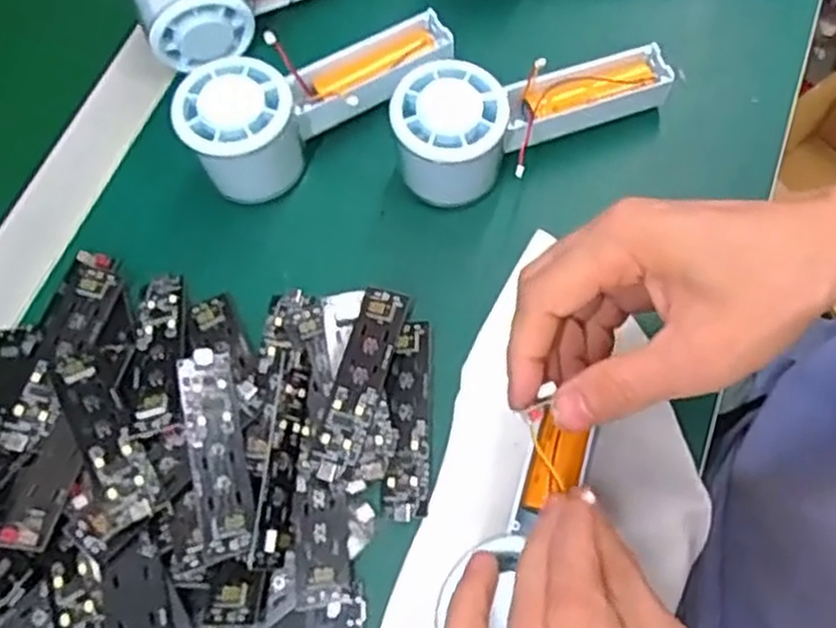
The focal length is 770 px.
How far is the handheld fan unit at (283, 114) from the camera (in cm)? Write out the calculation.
Opposite edges: (213, 185), (432, 8)
Real size ≈ 15.0 cm
Size in the image = √((432 − 213)² + (185 − 8)²) = 282 px
Distance = focal length × real size ÷ size in the image = 770 × 15.0 ÷ 282 = 41.0 cm
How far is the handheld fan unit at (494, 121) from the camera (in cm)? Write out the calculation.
Opposite edges: (402, 178), (658, 47)
Real size ≈ 15.0 cm
Size in the image = √((658 − 402)² + (178 − 47)²) = 288 px
Distance = focal length × real size ÷ size in the image = 770 × 15.0 ÷ 288 = 40.1 cm
